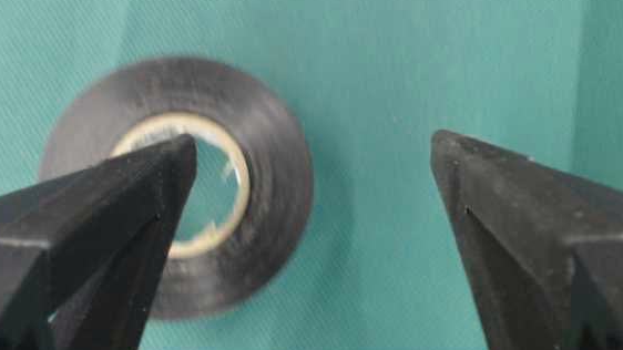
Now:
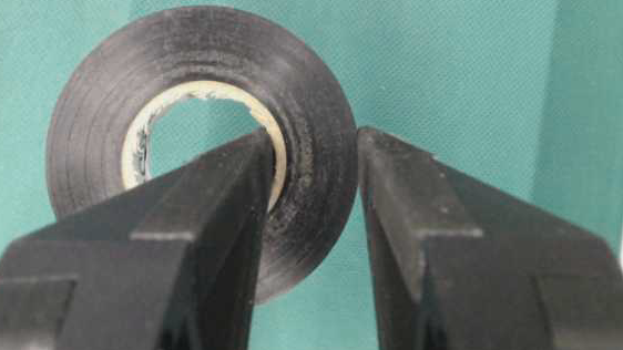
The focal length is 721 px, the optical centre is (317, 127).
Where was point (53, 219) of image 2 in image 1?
hidden
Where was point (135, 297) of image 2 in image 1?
on the gripper
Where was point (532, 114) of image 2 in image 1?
[561, 145]
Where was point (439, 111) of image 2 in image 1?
hidden
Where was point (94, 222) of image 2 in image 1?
on the gripper
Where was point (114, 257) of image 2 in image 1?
on the gripper
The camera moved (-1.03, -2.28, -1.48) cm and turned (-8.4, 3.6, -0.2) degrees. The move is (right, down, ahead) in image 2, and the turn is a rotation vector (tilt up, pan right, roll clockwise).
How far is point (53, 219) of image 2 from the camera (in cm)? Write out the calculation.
Same point in image 1: hidden, so can't triangulate
Estimated depth ≈ 21.7 cm
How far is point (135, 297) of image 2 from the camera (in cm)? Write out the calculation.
Same point in image 1: it moves with the camera, so can't triangulate
Estimated depth ≈ 7.4 cm
